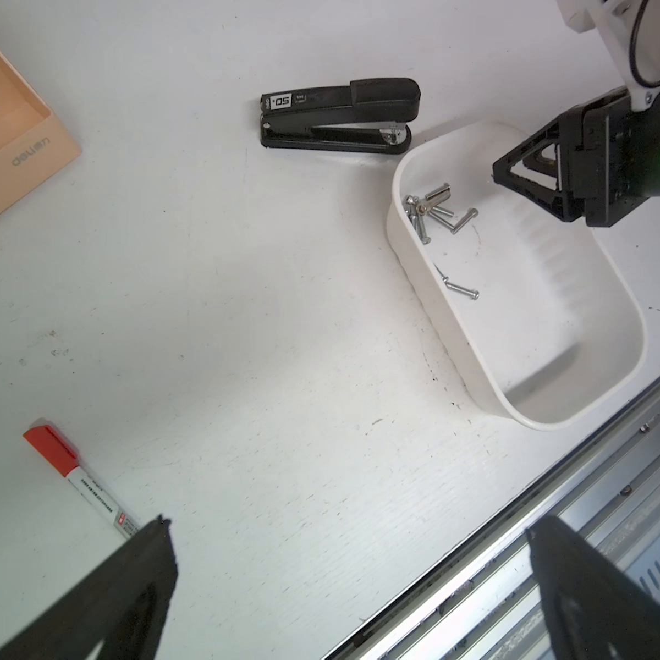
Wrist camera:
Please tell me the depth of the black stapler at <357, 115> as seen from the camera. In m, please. 0.346 meters
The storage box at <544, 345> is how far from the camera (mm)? 369 millimeters
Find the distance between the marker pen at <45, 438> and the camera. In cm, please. 27.0 centimeters
